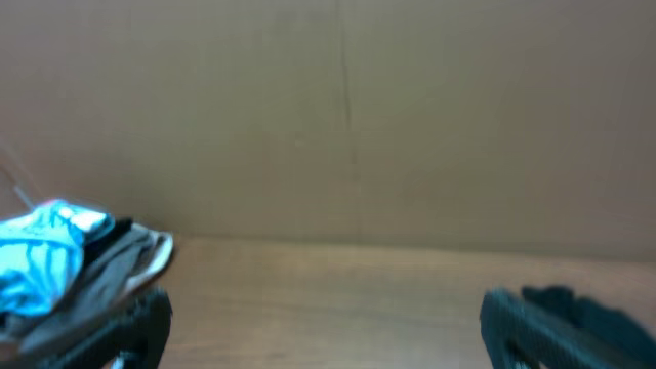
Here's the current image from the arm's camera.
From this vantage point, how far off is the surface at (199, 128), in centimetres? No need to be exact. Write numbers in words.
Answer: Sixty-four centimetres.
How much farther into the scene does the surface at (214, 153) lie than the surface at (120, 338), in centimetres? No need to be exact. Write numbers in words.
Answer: Fifty-nine centimetres.
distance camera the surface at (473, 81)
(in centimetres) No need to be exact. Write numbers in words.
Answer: Fifty centimetres.
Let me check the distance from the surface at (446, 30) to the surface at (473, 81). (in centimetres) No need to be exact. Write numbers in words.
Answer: Nine centimetres.
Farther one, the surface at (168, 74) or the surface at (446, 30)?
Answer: The surface at (168, 74).
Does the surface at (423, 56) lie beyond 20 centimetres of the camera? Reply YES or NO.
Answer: YES.
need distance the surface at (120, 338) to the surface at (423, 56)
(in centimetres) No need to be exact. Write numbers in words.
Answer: Fifty-one centimetres.
